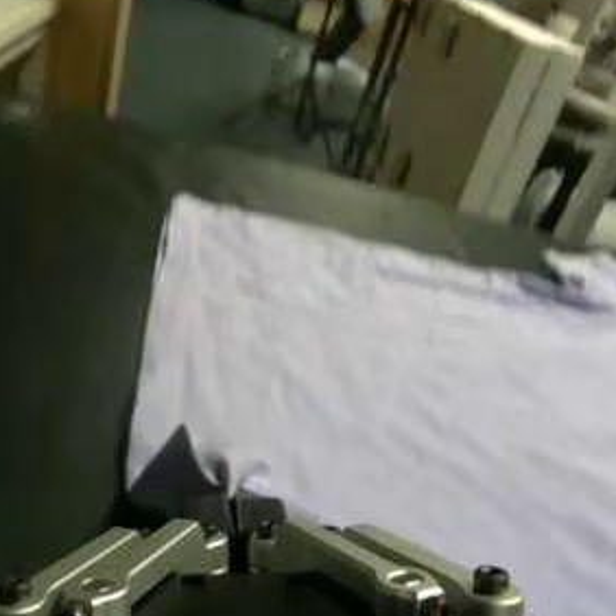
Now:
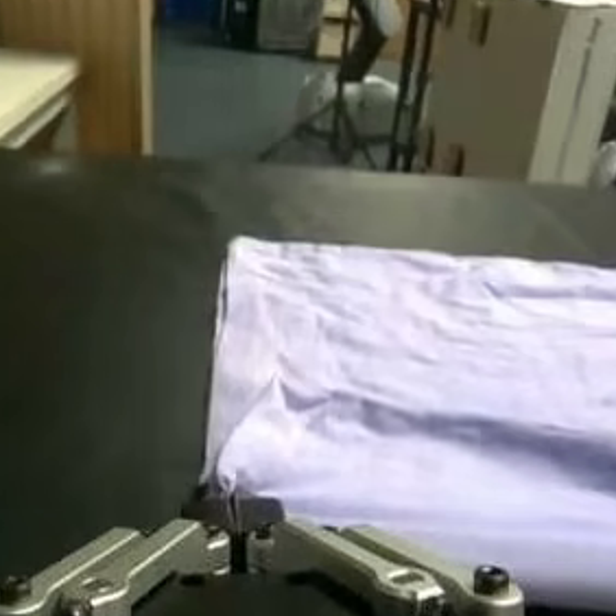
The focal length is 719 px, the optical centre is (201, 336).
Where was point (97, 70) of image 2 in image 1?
[75, 10]
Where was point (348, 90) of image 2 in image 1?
[320, 70]
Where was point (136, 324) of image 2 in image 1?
[75, 276]
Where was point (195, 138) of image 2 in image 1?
[162, 88]
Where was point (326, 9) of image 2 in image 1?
out of view
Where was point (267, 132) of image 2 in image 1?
[234, 96]
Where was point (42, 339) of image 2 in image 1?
out of view
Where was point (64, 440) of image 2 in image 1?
out of view
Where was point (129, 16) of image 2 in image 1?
out of view
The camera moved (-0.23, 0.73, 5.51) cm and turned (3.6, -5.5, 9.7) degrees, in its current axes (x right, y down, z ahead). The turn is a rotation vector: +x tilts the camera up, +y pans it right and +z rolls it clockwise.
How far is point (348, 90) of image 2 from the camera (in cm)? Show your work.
In image 1: (320, 70)
Lens distortion: small
Corrected for the turn = (320, 70) rotated by (-3.6, 5.5, -9.7) degrees = (346, 94)
Disparity in y = 94 - 90 = 4 px, too small to triangulate
Depth: about 360.5 cm
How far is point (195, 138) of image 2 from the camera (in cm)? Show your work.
In image 1: (162, 88)
Lens distortion: small
Corrected for the turn = (162, 88) rotated by (-3.6, 5.5, -9.7) degrees = (194, 142)
Disparity in y = 142 - 138 = 4 px, too small to triangulate
Depth: about 366.9 cm
